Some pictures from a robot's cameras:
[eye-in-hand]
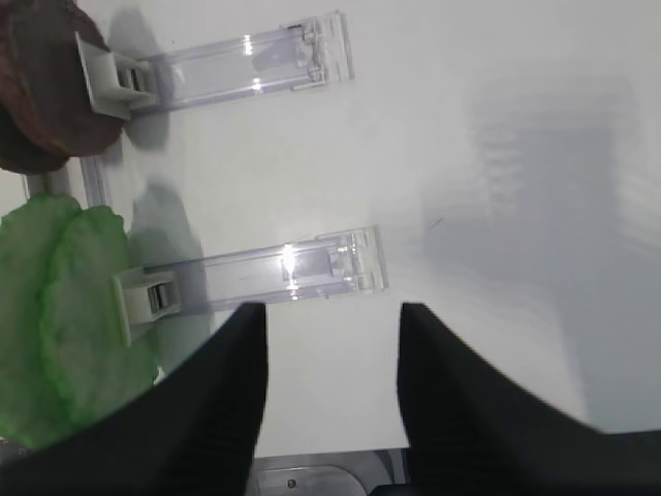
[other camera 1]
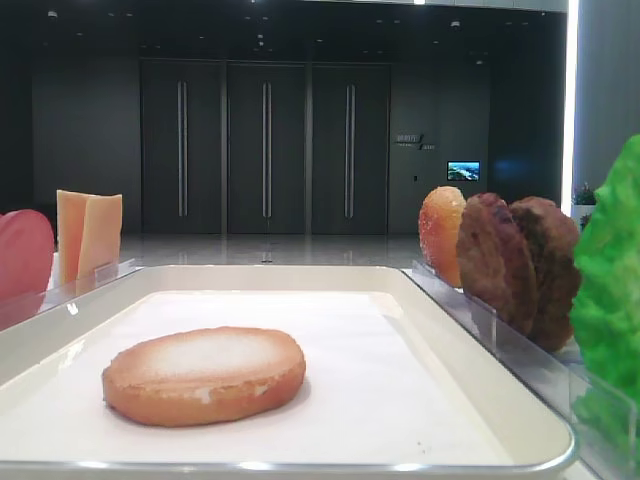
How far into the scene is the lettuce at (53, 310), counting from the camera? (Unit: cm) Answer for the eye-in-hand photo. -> 22.1 cm
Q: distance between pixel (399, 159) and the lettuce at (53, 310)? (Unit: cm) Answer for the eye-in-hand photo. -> 19.2 cm
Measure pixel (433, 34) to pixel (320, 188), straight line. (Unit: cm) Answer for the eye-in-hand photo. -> 10.7 cm
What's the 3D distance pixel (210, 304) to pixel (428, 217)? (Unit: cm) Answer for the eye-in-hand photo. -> 14.6 cm
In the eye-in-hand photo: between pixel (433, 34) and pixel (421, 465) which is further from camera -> pixel (433, 34)
